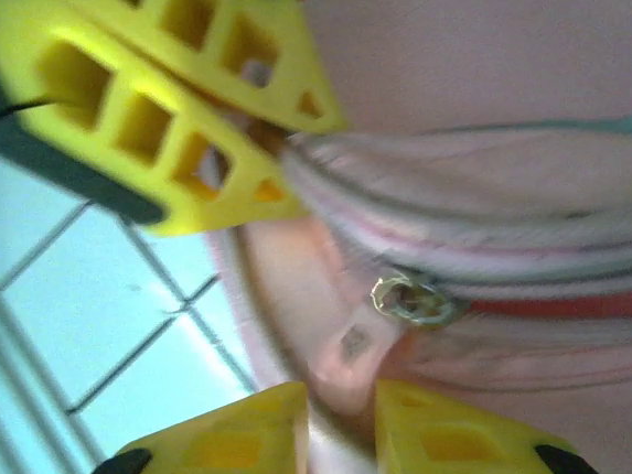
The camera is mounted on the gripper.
The real-world distance between the point at (18, 217) and the point at (229, 232) is approximately 0.26 m.
The point at (229, 232) has a depth from the camera of 0.11 m.
The range from the camera to the point at (442, 292) is 0.07 m.
Seen from the camera, of the point at (95, 114) and the point at (331, 313) the further one is the point at (331, 313).
The z-distance from the camera to the point at (83, 383) is 0.27 m.
Comparing the point at (18, 217) with the point at (98, 127), the object at greater depth is the point at (18, 217).
